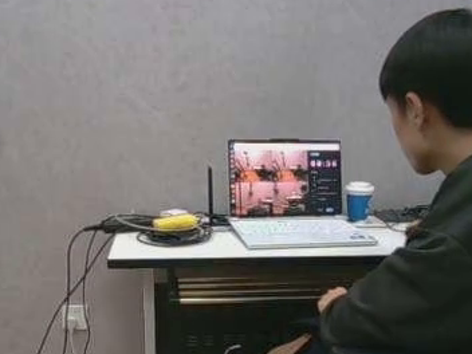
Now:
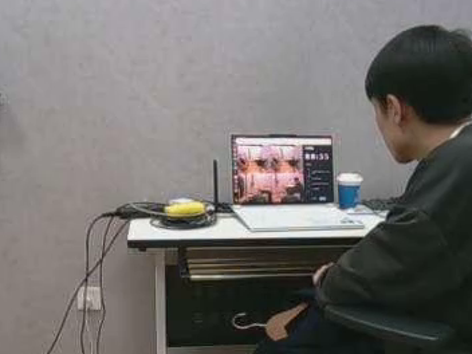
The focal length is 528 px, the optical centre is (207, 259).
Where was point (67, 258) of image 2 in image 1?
[50, 273]
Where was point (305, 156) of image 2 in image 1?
[310, 163]
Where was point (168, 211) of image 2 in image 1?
[157, 225]
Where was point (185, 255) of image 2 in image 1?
[175, 274]
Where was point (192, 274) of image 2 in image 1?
[182, 296]
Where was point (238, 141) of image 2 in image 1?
[235, 146]
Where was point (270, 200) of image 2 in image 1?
[271, 212]
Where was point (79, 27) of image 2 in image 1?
[61, 21]
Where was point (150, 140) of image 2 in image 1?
[140, 145]
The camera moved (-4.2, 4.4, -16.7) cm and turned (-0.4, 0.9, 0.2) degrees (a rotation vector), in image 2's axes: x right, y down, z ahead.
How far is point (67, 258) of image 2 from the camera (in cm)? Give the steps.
Match in image 1: (50, 273)
Lens distortion: small
Without the rotation = (50, 273) rotated by (0.4, -0.9, -0.2) degrees = (41, 270)
Disparity in x = 41 - 67 = -26 px
Pixels from centre = 41 - 207 = -166 px
Depth = (focal length × move right - pixels from centre × move ahead) / disparity = (528 × (-4.2) - (-166) × (-16.7)) / (-26) = (-2217.6 - 2772.2) / (-26) = -4989.8 / (-26) = 191.9 cm
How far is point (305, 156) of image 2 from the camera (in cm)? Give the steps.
Match in image 1: (310, 163)
Lens distortion: small
Without the rotation = (310, 163) rotated by (0.4, -0.9, -0.2) degrees = (301, 159)
Disparity in x = 301 - 305 = -4 px, too small to triangulate
Depth ≈ 172.7 cm
